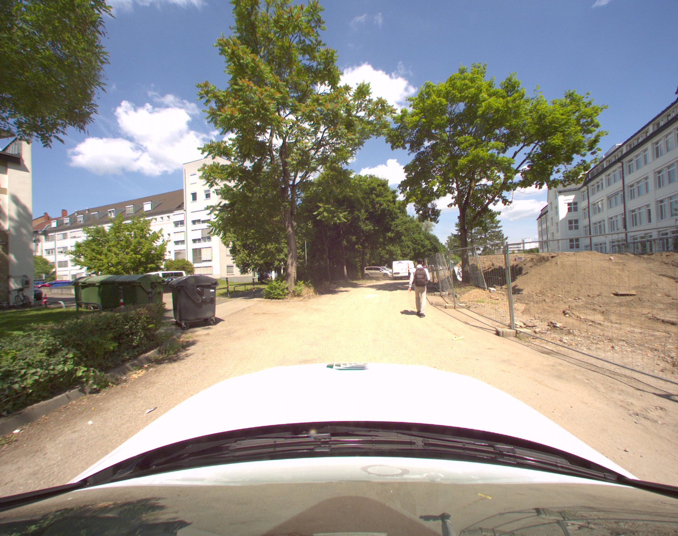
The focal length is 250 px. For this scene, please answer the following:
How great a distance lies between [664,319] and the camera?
237 inches

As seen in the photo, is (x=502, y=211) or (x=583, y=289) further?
(x=502, y=211)

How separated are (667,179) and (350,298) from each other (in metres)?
46.4

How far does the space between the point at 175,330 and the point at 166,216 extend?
48.6m

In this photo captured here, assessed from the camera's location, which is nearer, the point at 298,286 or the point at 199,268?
the point at 298,286

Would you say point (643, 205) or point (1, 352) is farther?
point (643, 205)

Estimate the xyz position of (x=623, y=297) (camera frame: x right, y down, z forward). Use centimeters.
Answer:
(1047, 114, 948)

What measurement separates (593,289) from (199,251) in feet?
151

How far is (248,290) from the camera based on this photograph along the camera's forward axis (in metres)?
19.2

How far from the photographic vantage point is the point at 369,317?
7.77 metres

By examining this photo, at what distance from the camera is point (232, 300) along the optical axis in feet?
43.5

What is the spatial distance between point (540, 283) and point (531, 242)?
29.9 feet

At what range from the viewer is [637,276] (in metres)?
10.3

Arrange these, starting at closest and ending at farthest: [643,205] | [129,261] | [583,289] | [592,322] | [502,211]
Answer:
1. [592,322]
2. [583,289]
3. [502,211]
4. [129,261]
5. [643,205]

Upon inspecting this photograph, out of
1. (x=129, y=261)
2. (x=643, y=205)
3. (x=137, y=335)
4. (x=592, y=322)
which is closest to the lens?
(x=137, y=335)

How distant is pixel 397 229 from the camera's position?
25.2 metres

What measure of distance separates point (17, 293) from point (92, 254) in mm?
16650

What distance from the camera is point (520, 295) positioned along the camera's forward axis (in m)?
10.9

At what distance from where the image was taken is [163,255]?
29759 millimetres

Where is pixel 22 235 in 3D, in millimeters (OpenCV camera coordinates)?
(-16772, -1618, 13251)

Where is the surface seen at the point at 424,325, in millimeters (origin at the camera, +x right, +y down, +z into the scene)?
(2096, 1495, 6551)

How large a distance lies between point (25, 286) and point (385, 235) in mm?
24363

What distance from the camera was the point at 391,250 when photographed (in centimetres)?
4415
